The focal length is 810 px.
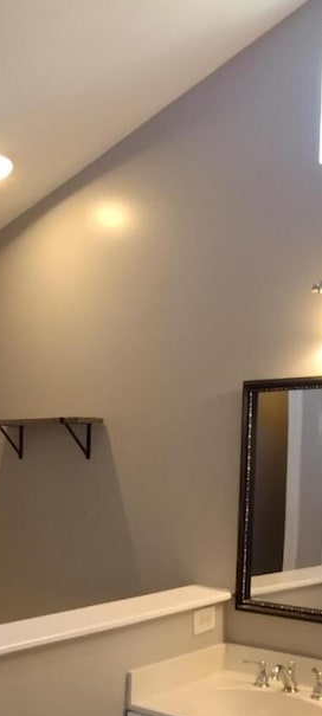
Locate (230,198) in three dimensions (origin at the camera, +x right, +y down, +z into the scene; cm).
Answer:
(21, -47, 271)

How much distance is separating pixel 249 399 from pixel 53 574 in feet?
3.66

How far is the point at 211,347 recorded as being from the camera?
8.79ft

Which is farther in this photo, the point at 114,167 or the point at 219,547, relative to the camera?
the point at 114,167

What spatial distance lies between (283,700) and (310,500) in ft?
1.91

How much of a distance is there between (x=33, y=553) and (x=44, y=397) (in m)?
0.62

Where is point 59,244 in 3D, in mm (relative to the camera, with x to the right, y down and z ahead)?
(-382, -401, 3175)

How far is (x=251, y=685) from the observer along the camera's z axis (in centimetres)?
225

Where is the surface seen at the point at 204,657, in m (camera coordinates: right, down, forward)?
(0.14, 0.91, 2.35)

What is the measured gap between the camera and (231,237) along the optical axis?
2682 mm

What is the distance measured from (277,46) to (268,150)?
29cm

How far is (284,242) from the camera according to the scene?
256 centimetres

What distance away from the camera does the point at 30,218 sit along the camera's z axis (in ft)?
10.8

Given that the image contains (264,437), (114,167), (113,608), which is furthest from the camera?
(114,167)

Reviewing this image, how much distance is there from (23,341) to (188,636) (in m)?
1.45

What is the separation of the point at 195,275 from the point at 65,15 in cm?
81

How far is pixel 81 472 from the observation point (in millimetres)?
3012

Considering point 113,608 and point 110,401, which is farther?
point 110,401

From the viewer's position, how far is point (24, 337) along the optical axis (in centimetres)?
327

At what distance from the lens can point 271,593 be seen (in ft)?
7.92

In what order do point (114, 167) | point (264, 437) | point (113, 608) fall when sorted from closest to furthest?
1. point (113, 608)
2. point (264, 437)
3. point (114, 167)

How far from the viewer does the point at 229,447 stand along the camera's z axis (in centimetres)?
259
